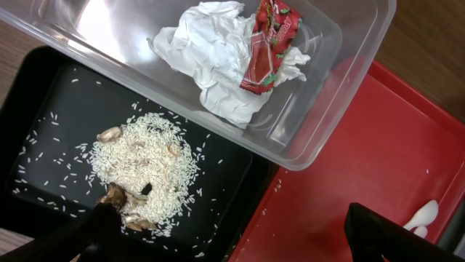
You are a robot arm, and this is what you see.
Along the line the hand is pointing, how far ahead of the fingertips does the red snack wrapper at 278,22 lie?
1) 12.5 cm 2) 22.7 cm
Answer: 2
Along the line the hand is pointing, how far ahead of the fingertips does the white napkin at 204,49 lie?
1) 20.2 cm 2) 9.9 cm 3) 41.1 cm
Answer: 1
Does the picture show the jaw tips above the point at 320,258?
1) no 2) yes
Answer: 2
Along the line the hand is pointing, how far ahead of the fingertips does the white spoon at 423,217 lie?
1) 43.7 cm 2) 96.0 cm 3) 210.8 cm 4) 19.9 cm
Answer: 4
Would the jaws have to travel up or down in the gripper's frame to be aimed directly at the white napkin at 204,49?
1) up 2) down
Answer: 1
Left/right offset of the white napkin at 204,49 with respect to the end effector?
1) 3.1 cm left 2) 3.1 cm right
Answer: 1
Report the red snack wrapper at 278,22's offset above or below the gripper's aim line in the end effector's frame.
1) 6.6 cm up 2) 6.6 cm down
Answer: 1
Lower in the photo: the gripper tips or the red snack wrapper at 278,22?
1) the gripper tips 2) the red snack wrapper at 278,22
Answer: 1
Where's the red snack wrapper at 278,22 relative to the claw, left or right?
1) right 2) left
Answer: 1
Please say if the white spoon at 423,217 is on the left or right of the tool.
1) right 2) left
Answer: 1
